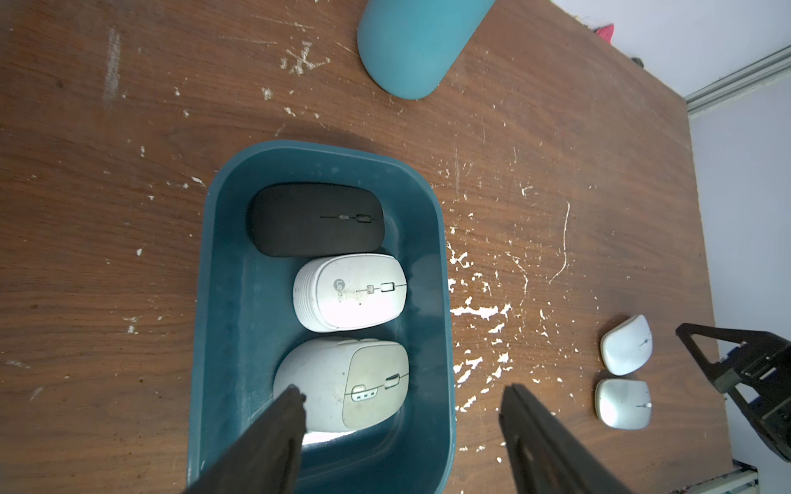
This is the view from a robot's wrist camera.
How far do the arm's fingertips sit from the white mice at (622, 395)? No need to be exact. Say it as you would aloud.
four hundred fifteen millimetres

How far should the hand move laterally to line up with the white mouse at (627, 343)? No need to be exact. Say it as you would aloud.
three hundred twelve millimetres to the right

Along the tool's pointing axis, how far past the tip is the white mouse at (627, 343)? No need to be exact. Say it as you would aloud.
two hundred sixteen millimetres

